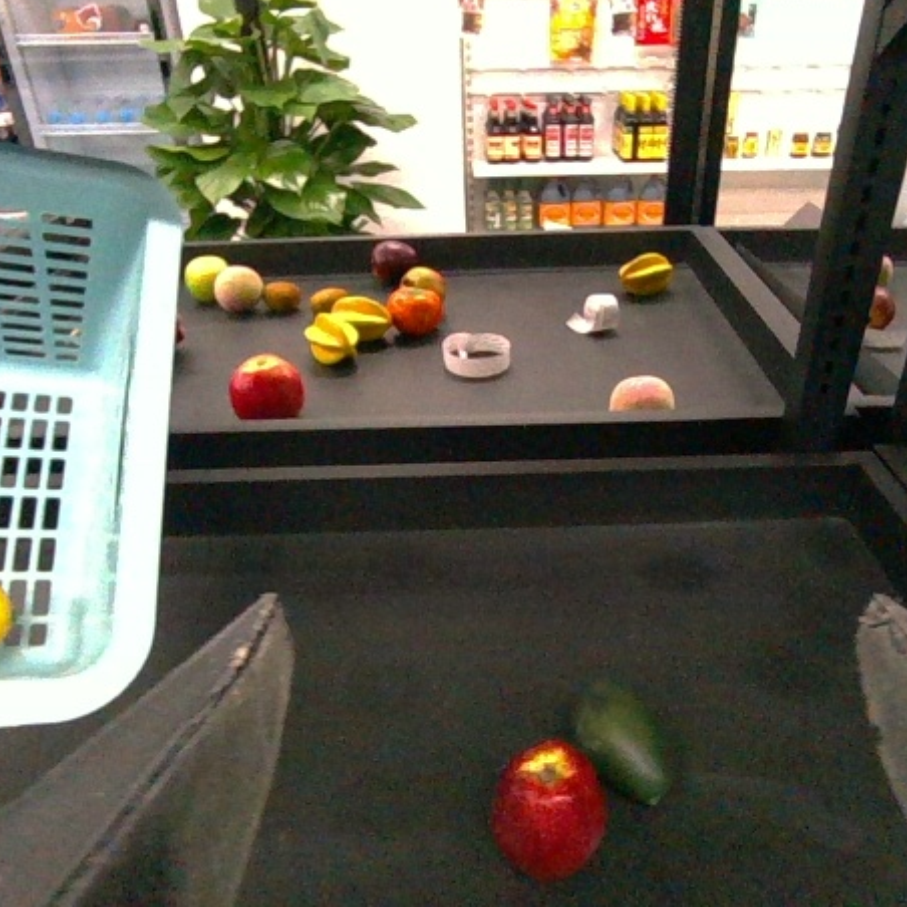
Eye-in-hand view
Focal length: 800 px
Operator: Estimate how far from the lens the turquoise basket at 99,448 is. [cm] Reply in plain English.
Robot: Depth: 54.8 centimetres.
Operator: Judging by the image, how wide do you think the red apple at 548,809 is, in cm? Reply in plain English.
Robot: About 7.5 centimetres, judging by the image.
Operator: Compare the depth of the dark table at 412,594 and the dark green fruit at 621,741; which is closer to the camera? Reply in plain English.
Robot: The dark green fruit is closer to the camera.
